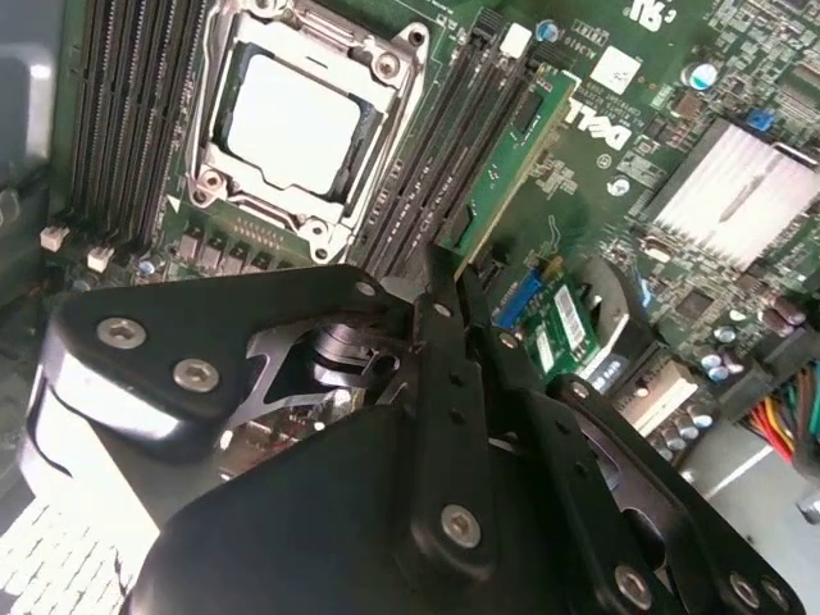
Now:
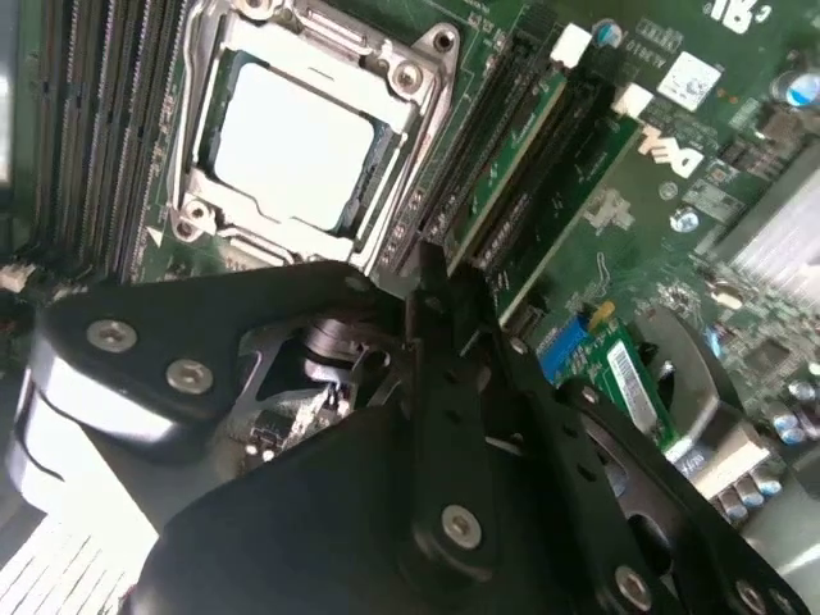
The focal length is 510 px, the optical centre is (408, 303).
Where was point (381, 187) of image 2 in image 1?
[366, 159]
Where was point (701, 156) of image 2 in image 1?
[629, 132]
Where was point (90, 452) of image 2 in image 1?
on the gripper
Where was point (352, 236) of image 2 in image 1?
[343, 201]
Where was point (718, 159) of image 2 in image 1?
[643, 134]
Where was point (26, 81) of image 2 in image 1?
[67, 68]
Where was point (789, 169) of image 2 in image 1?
[700, 142]
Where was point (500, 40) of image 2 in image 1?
[462, 36]
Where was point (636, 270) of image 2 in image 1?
[581, 230]
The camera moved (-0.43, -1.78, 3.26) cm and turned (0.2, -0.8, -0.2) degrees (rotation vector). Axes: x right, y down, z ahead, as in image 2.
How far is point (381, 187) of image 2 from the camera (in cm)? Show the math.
In image 1: (366, 159)
Lens distortion: small
Without the rotation = (366, 159) rotated by (-0.2, 0.8, 0.2) degrees = (374, 161)
Shift in y = 161 - 187 = -26 px
Pixels from centre = 161 - 303 = -142 px
Depth = (focal length · move down - pixels from centre · move ahead) / shift = (510 · (-1.78) - (-142) · 3.26) / (-26) = (-907.8 - (-462.92)) / (-26) = -444.88 / (-26) = 17.1 cm
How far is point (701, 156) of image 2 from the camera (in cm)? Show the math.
In image 1: (629, 132)
Lens distortion: small
Without the rotation = (629, 132) rotated by (-0.2, 0.8, 0.2) degrees = (638, 134)
Shift in x = 638 - 701 = -63 px
Pixels from centre = 638 - 408 = 230 px
Depth = (focal length · move right - pixels from centre · move ahead) / shift = (510 · (-0.43) - 230 · 3.26) / (-63) = (-219.3 - 749.8) / (-63) = -969.1 / (-63) = 15.4 cm
